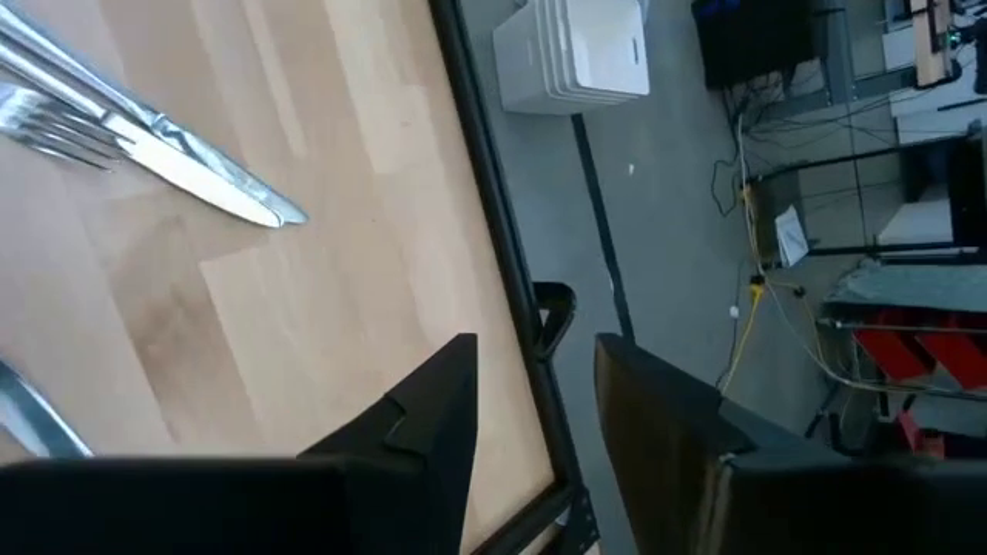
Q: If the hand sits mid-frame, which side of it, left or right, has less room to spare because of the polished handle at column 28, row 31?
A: left
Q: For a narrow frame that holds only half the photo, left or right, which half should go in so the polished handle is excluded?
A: right
